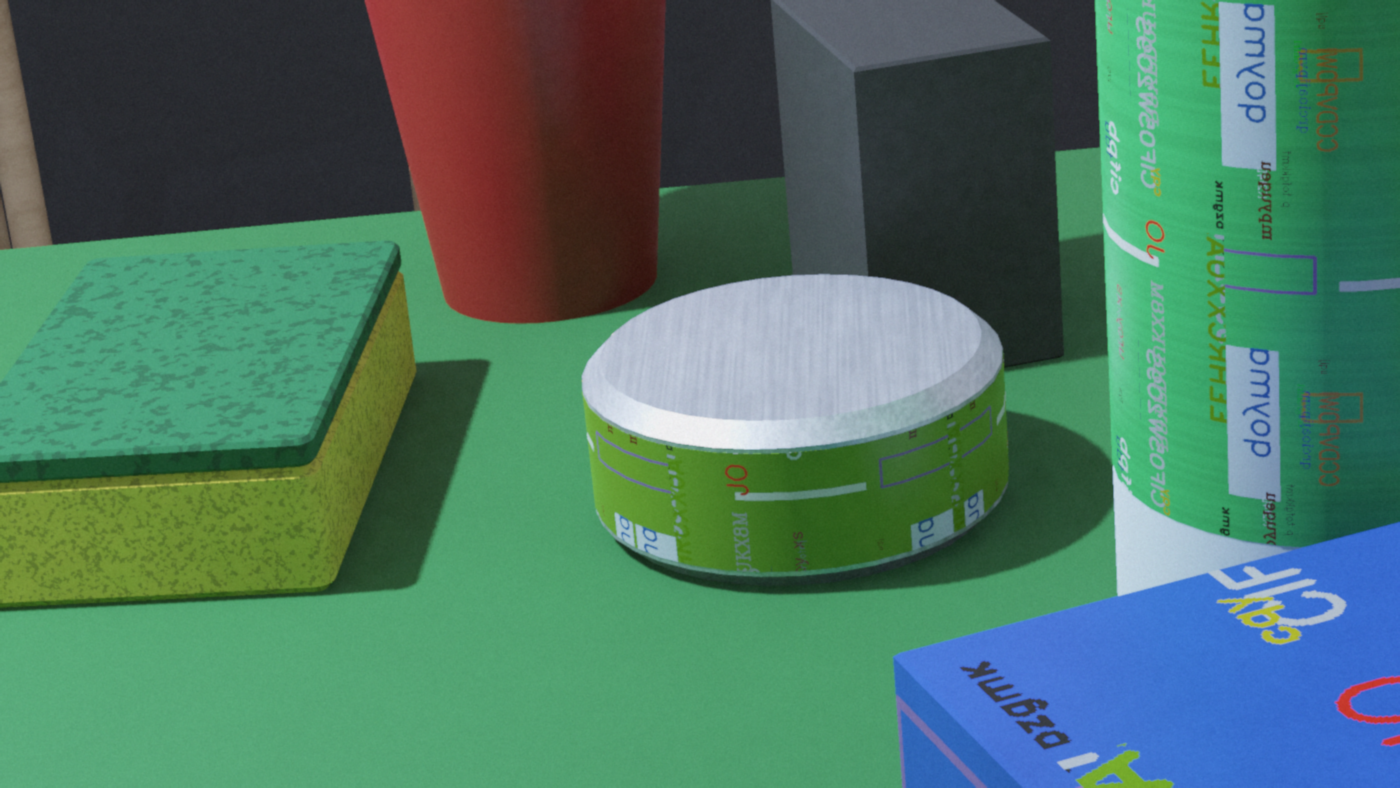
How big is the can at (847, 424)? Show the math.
Real size ≈ 8.3 cm
Opposite edges: (589, 451), (1005, 409)
Apparent size = √((1005 − 589)² + (451 − 409)²) = 418 px
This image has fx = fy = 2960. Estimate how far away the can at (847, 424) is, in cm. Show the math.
Depth = focal length × real size / apparent size = 2960 × 8.3 / 418 = 58.8 cm
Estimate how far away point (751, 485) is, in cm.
56.3
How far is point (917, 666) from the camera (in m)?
0.435
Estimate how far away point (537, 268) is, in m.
0.709
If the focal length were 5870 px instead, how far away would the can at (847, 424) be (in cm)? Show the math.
Depth = focal length × real size / apparent size = 5870 × 8.3 / 418 = 116.6 cm
